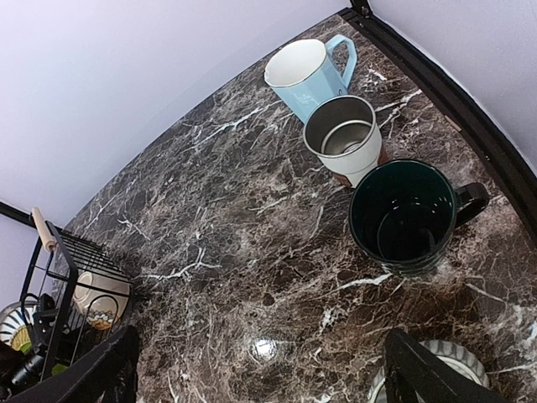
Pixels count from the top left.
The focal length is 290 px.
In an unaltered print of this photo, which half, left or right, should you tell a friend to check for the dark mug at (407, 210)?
Right.

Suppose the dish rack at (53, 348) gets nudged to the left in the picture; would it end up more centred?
No.

